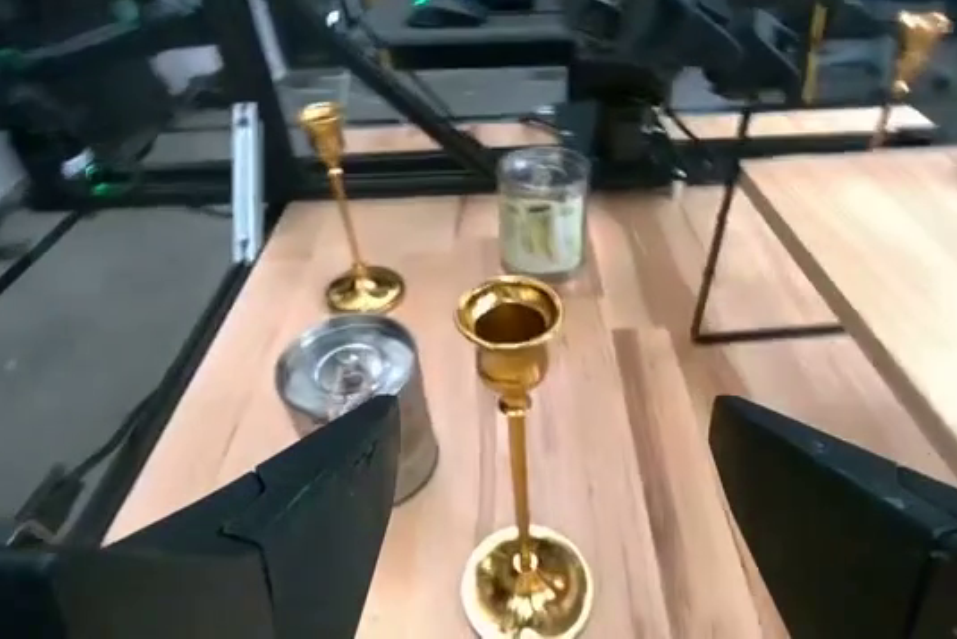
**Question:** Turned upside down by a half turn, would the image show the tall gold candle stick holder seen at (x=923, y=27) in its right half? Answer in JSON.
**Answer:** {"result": "no"}

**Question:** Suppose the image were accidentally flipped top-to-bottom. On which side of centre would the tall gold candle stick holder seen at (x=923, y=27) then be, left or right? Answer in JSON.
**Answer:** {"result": "right"}

